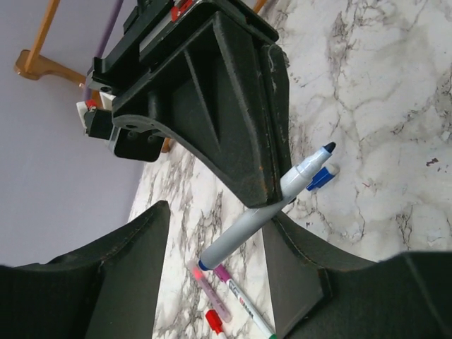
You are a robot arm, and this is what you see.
### If the arm drove the camera straight at either of the pen @ column 294, row 181 or the purple cap @ column 227, row 277 at the same speed, which would leave less time to stop before impact?
The pen

### If a tape measure were stretched from the red cap @ column 214, row 320 to the blue cap @ column 319, row 181, which way would it unroll in the image, right or left?
Right

### After releasing the pen @ column 294, row 181, which way in the camera image should the wrist move to get to the red cap @ column 214, row 320, left or right?
Left

### Reading the scene left to right like a line of text, which comes first, the purple cap @ column 227, row 277 or the blue cap @ column 319, row 181?
The purple cap

### If the image were displayed upside down on a monitor, which of the blue cap @ column 319, row 181 or the purple cap @ column 227, row 277 would a viewer see further up the screen?
The purple cap

